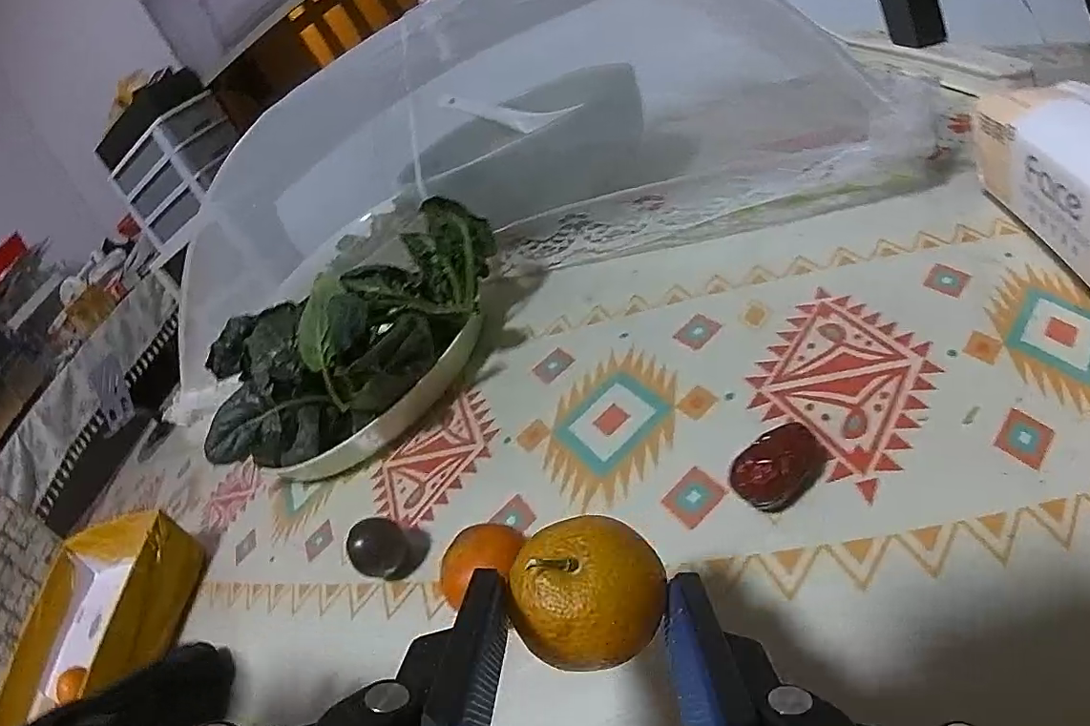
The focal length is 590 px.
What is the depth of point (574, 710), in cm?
15.5
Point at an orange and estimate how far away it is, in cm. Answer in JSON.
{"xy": [590, 591], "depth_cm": 10.8}
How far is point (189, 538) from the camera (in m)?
0.293
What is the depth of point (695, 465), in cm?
19.8
